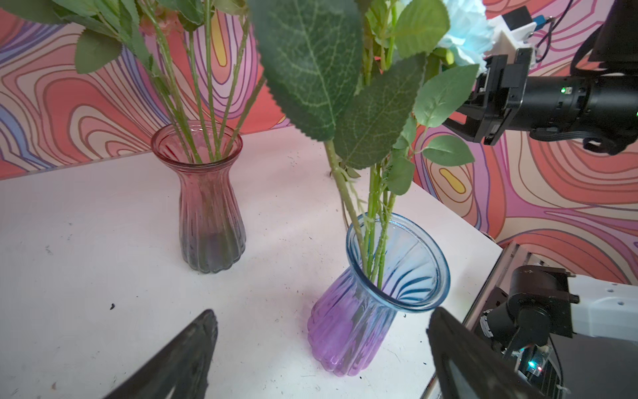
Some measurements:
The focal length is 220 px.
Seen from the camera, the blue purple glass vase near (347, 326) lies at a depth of 0.255 m.
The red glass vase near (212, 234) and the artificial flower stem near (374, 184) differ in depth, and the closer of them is the artificial flower stem.
